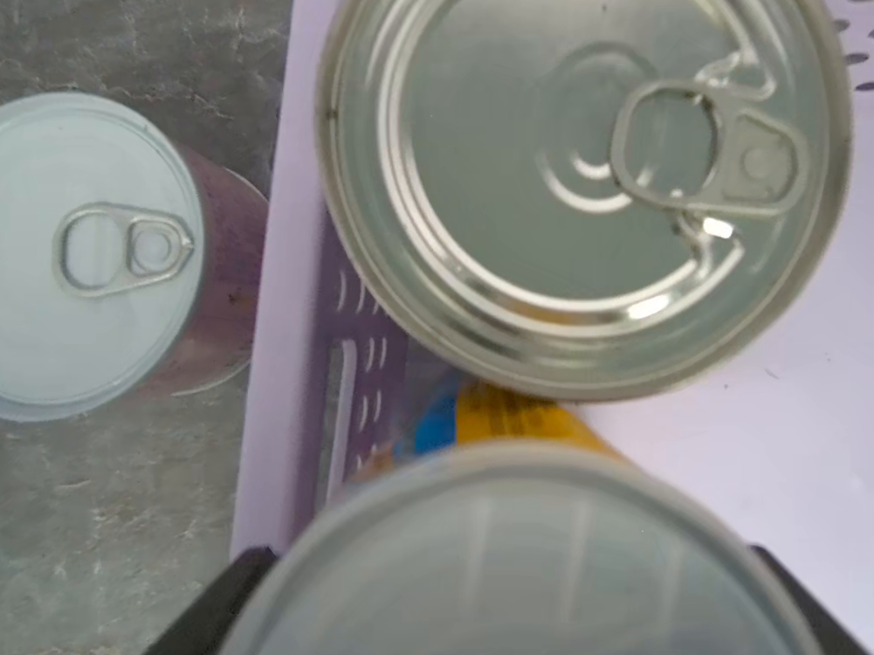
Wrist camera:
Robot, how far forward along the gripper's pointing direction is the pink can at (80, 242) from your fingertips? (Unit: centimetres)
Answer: 6.9 cm.
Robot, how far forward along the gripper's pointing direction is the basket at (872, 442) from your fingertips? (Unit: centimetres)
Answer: 8.5 cm.
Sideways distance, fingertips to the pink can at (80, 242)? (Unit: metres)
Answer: 0.103 m to the left.
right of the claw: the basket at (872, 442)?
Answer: Yes.
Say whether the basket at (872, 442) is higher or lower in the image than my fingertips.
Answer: Higher.
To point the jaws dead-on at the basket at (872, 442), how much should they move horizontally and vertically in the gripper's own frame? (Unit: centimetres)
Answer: 12.7 cm to the right and 5.6 cm down.
